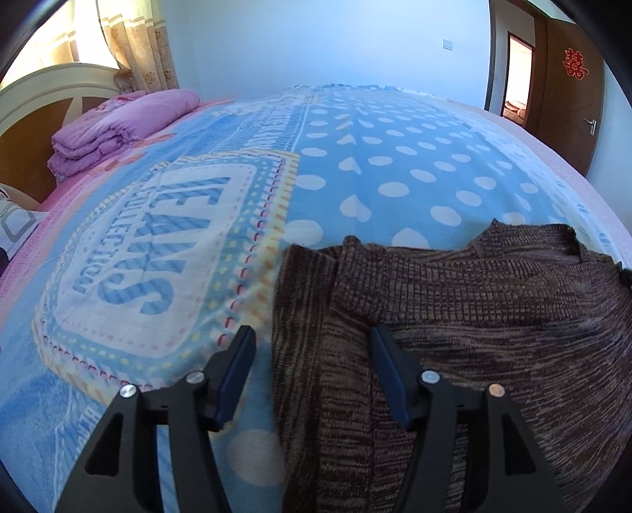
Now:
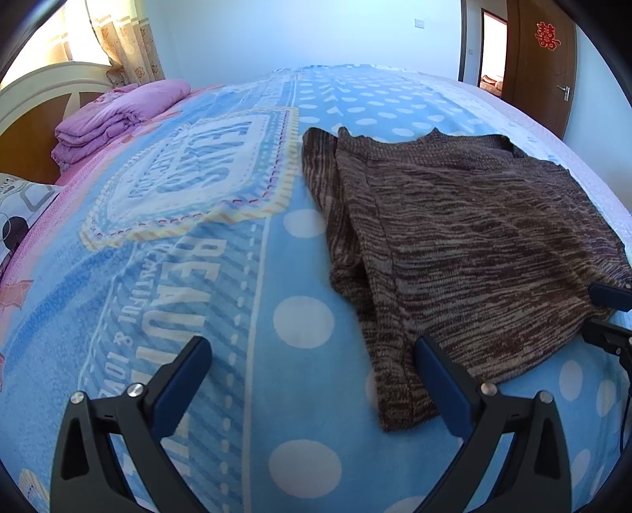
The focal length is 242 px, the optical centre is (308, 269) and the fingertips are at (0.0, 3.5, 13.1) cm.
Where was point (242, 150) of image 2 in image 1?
[202, 244]
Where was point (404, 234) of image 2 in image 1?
out of view
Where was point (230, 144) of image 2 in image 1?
[193, 222]
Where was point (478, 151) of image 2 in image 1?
[551, 272]
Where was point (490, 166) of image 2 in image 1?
[569, 313]
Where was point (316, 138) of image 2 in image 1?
[301, 271]
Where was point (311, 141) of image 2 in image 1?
[292, 277]
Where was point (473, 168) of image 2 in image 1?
[547, 321]
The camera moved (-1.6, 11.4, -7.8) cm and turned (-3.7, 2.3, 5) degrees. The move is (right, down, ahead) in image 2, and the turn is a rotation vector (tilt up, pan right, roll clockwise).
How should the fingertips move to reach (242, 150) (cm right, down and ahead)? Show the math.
Match in image 1: (202, 244)
Lens distortion: too large to triangulate
Depth ≈ 24.7 cm
Right of the camera ≈ -7.6 cm
Down from the camera ≈ -13.6 cm
Offset = (right, down, depth) - fingertips = (-7.6, -13.6, 24.7) - (0.0, 3.5, 13.1) = (-7.6, -17.1, 11.6) cm
Between the fingers? no
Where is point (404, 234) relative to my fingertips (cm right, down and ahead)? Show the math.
Match in image 1: out of view, so can't triangulate
Depth ≈ 13.6 cm
Right of the camera ≈ 5.7 cm
Down from the camera ≈ -2.0 cm
Offset = (right, down, depth) - fingertips = (5.7, -2.0, 13.6) - (0.0, 3.5, 13.1) = (5.7, -5.5, 0.5) cm
Between the fingers? no
